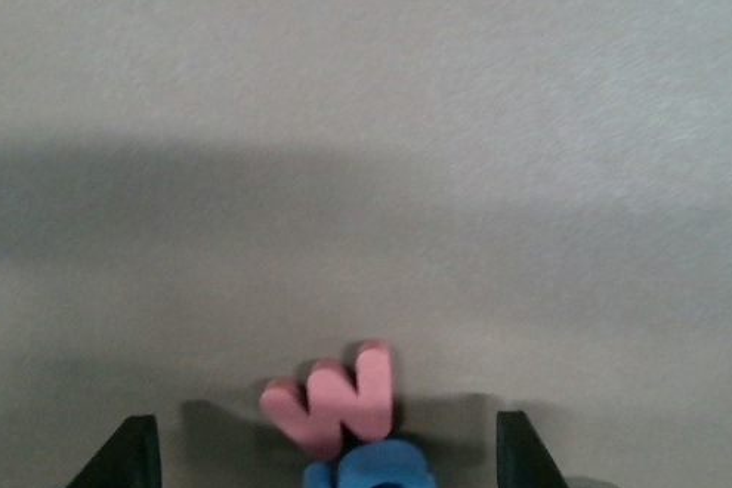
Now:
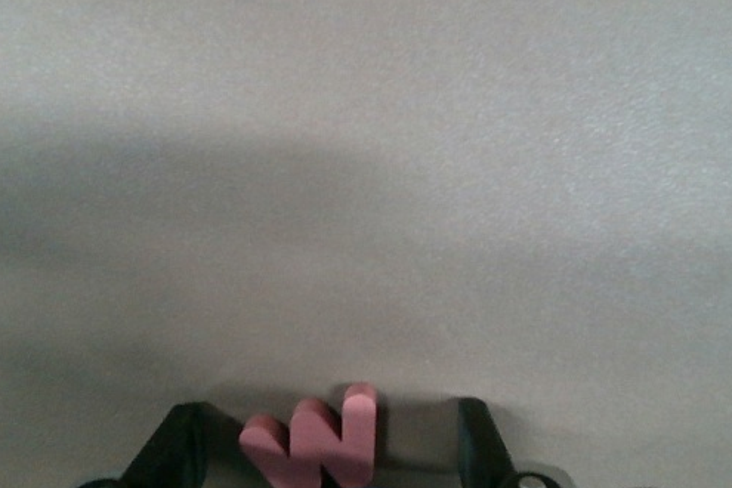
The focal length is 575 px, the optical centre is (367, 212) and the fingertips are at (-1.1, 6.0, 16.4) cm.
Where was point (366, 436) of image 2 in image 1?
[382, 389]
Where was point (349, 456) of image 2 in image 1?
[367, 409]
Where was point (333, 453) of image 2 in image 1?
[351, 407]
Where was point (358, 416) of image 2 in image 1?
[373, 370]
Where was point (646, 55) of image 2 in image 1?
out of view
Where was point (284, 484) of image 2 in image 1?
[306, 440]
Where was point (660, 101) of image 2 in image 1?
[644, 38]
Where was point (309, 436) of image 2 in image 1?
[327, 394]
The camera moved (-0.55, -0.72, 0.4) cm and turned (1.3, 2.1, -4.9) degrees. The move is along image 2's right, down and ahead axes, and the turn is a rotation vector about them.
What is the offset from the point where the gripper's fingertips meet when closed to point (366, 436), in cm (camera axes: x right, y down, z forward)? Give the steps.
Same point in image 1: (382, 389)
Lens distortion: small
With the camera's turn undone = (382, 389) rotated by (-1.3, -2.1, 4.9) degrees = (345, 403)
Shift in y = 403 - 436 = -33 px
Pixels from centre = 403 - 212 = 191 px
Depth = (focal length · move down - pixels from centre · move ahead) / shift = (575 · (-0.72) - 191 · 0.4) / (-33) = (-414 - 76.4) / (-33) = -490.4 / (-33) = 14.9 cm
Right of the camera = (x - centre x) · depth / focal length = (366 - 367) · 14.9 / 575 = 0.0 cm
Down from the camera = (y - centre y) · depth / focal length = (436 - 212) · 14.9 / 575 = 5.8 cm
From the fingertips = (right, down, depth) - fingertips = (0.0, 5.8, 14.9) - (-1.1, 6.0, 16.4) = (1.1, -0.2, -1.5) cm
Would closing now pinch that exact spot? yes
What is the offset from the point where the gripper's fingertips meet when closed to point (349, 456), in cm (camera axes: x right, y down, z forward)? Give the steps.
Same point in image 1: (367, 409)
Lens distortion: small
With the camera's turn undone = (367, 409) rotated by (-1.3, -2.1, 4.9) degrees = (328, 422)
Shift in y = 422 - 456 = -34 px
Pixels from centre = 422 - 212 = 210 px
Depth = (focal length · move down - pixels from centre · move ahead) / shift = (575 · (-0.72) - 210 · 0.4) / (-34) = (-414 - 84) / (-34) = -498 / (-34) = 14.6 cm
Right of the camera = (x - centre x) · depth / focal length = (349 - 367) · 14.6 / 575 = -0.5 cm
Down from the camera = (y - centre y) · depth / focal length = (456 - 212) · 14.6 / 575 = 6.2 cm
From the fingertips = (right, down, depth) - fingertips = (-0.5, 6.2, 14.6) - (-1.1, 6.0, 16.4) = (0.6, 0.2, -1.8) cm
Would closing now pinch that exact spot? yes
